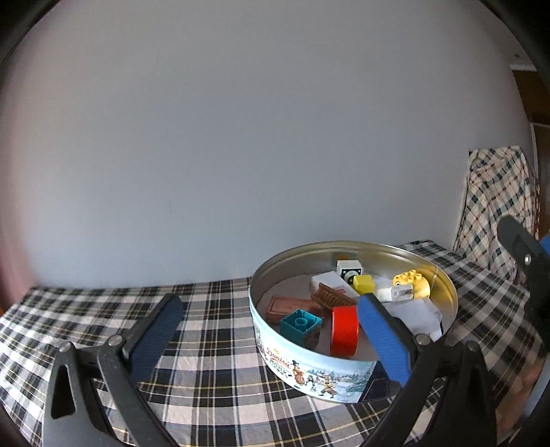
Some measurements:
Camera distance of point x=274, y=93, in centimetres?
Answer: It's roughly 31.1 cm from the lens.
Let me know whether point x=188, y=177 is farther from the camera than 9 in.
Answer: Yep.
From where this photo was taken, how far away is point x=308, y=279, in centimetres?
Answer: The depth is 33.1 cm.
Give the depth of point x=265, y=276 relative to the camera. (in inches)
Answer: Roughly 11.3 in.
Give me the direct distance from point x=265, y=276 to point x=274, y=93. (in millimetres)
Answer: ~307 mm
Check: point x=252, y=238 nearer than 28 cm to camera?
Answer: Nope.
